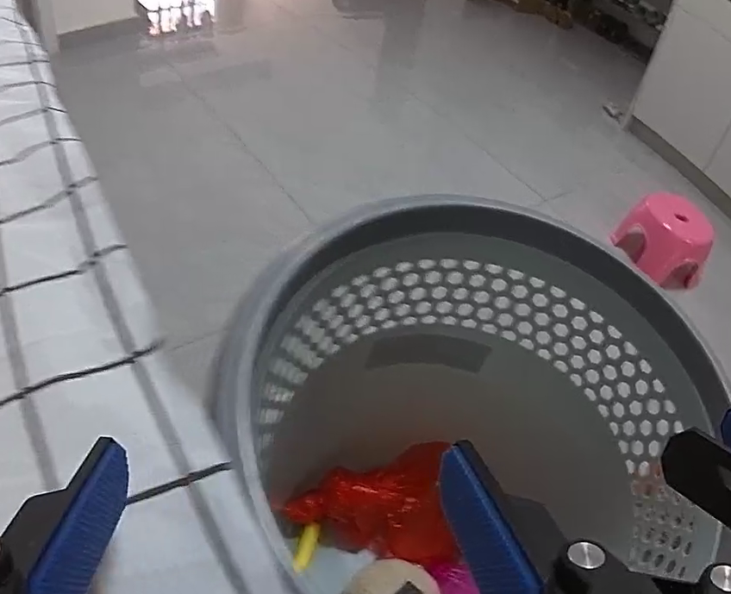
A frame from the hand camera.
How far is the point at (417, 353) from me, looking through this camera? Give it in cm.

35.2

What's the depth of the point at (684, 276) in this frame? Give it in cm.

145.6

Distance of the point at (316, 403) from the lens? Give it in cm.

32.2

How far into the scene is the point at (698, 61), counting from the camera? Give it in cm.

167.6

